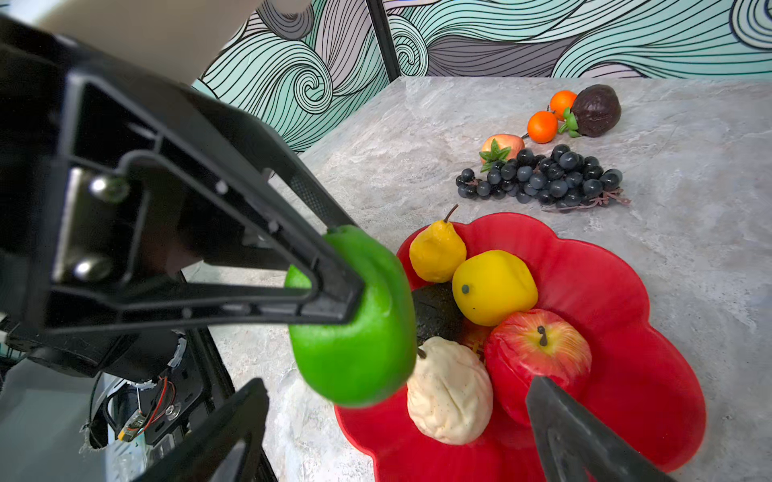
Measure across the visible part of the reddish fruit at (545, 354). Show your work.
Actual size ≈ 6.8 cm
Edges: (493, 386), (579, 334)
Size in the image = √((579 - 493)² + (386 - 334)²) = 100 px
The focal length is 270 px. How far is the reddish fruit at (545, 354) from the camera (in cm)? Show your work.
Distance = focal length × actual size / size in the image = 270 × 6.8 / 100 = 18.4 cm
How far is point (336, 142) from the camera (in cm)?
64.2
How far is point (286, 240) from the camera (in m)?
0.077
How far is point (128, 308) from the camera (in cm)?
7.1
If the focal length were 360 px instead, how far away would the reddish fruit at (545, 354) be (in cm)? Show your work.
Distance = focal length × actual size / size in the image = 360 × 6.8 / 100 = 24.5 cm
